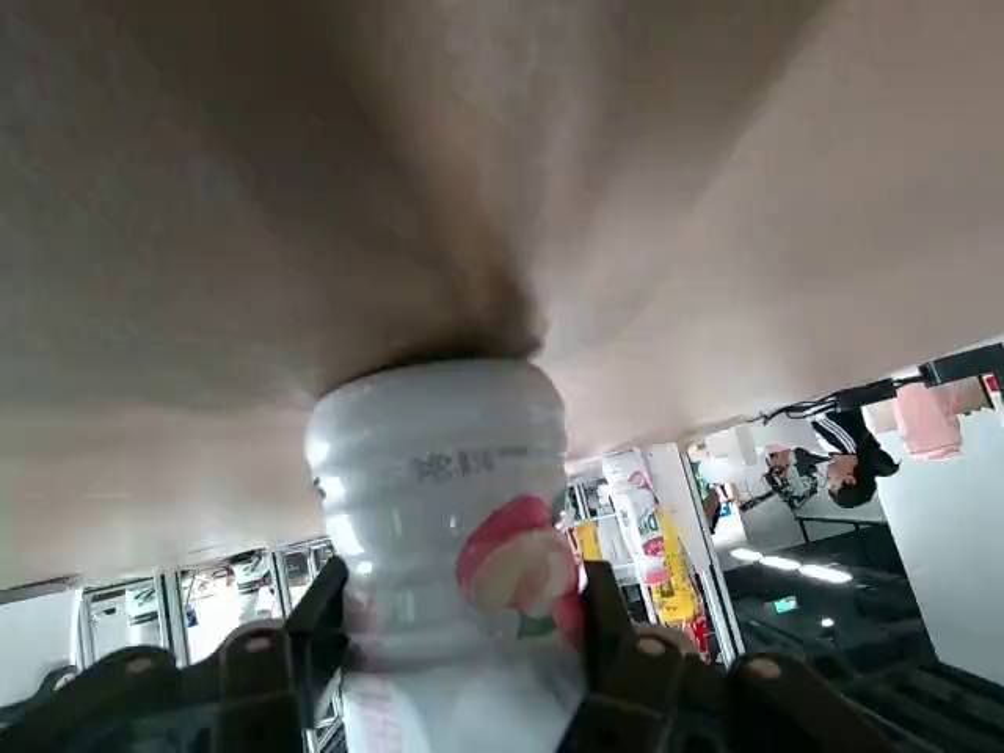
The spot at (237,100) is 0 mm above the table.
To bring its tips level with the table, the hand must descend 51 mm.
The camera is 34 mm above the table.
